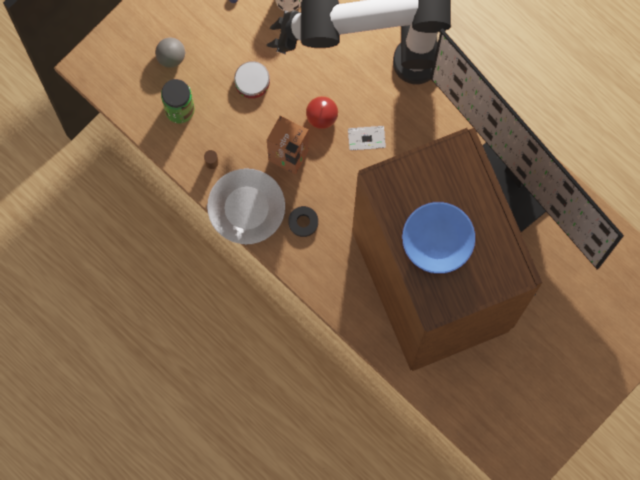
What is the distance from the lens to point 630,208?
220.30 inches

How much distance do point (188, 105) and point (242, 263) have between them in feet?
3.369

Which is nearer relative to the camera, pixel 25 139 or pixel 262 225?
pixel 262 225

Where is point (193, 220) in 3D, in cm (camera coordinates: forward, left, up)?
(558.3, 35.8, 5.5)

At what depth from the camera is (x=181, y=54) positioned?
15.414 feet

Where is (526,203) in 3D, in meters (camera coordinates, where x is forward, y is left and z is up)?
(4.676, -0.489, 0.086)

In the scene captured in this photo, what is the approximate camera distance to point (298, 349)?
5.510 metres

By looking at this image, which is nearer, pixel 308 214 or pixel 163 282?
pixel 308 214

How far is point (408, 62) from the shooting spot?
180.89 inches

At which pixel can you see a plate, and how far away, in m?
(438, 237), 4.061 m

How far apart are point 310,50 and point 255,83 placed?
164 millimetres

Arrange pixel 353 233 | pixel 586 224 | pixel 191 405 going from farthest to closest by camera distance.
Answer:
pixel 191 405
pixel 353 233
pixel 586 224

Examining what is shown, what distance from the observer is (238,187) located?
4686 mm

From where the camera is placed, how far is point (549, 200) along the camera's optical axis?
448.1 cm

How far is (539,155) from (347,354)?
1.376 meters

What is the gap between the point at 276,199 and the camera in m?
4.671

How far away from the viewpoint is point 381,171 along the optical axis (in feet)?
13.429

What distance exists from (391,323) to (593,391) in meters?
0.496
